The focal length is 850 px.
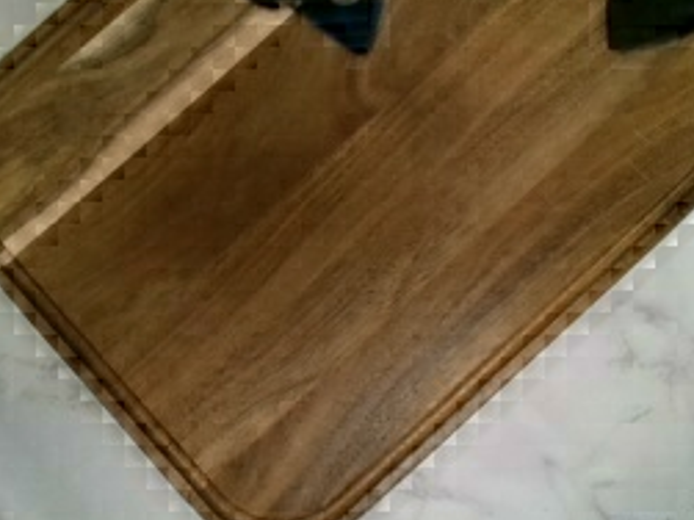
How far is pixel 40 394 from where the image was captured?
0.457 metres

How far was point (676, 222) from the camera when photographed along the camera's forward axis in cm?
45.7

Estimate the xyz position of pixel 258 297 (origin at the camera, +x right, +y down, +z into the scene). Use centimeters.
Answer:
(-4.7, 2.0, 45.0)

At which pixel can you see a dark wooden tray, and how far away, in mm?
(349,255), 452 mm

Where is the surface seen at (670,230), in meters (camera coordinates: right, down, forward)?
(0.171, -0.015, 0.458)

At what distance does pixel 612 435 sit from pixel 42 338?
1.014 ft

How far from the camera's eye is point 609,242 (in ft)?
1.489

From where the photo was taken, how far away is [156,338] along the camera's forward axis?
448 mm

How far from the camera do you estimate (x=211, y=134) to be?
462mm

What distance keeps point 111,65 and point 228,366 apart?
7.07 inches

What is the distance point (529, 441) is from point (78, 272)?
0.840 feet

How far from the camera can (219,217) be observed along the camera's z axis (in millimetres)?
456

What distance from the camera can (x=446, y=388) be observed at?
44.4 centimetres

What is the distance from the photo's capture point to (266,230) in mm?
454

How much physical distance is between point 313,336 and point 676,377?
19.2cm
